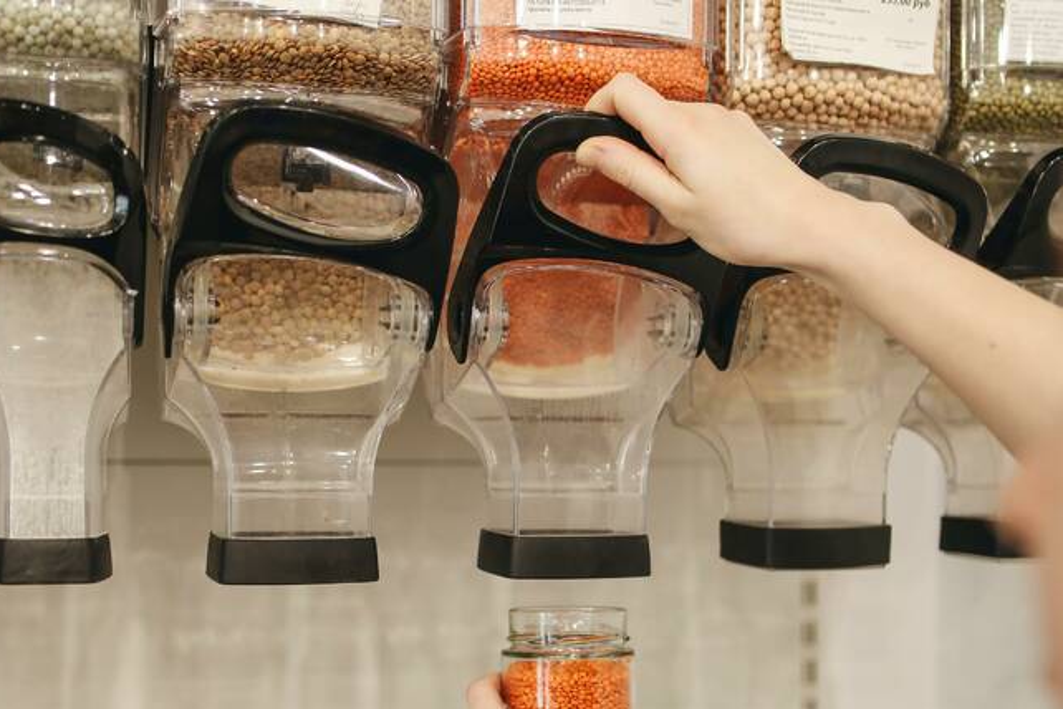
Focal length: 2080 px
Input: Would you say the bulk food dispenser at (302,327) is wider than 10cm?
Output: Yep
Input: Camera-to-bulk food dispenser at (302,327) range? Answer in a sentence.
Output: It's 116.9cm away.
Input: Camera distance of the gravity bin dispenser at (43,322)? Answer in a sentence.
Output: The depth is 114.0cm.
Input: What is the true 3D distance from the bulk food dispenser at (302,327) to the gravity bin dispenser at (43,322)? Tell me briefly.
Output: Roughly 14.3cm in a straight line.
